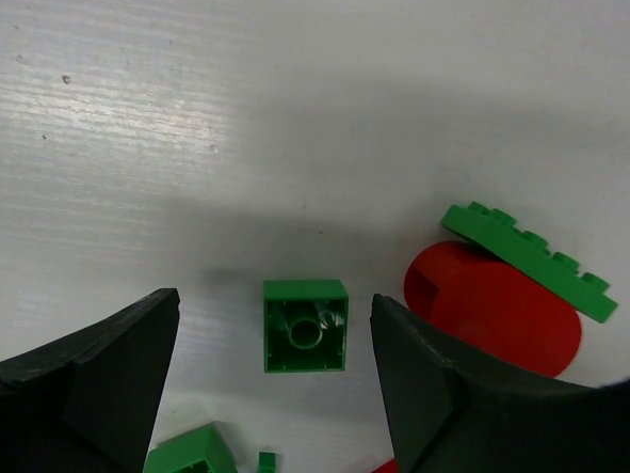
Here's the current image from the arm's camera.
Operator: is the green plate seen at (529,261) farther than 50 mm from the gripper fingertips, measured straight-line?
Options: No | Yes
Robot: Yes
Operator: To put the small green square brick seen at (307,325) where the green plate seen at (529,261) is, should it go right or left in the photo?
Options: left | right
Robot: right
